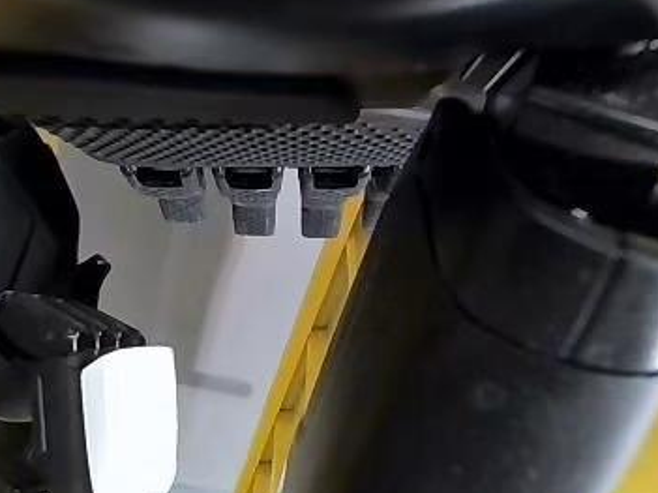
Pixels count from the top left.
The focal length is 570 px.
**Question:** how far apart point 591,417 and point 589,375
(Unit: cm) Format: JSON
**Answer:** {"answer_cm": 0.6}

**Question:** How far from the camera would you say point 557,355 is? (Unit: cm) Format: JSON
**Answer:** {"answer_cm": 6.3}

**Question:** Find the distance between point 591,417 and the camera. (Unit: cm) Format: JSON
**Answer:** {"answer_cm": 6.6}

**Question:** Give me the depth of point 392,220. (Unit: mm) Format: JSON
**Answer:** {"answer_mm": 69}

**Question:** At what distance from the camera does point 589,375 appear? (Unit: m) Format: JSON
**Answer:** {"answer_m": 0.064}

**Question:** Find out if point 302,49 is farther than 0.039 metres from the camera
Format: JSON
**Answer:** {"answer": true}

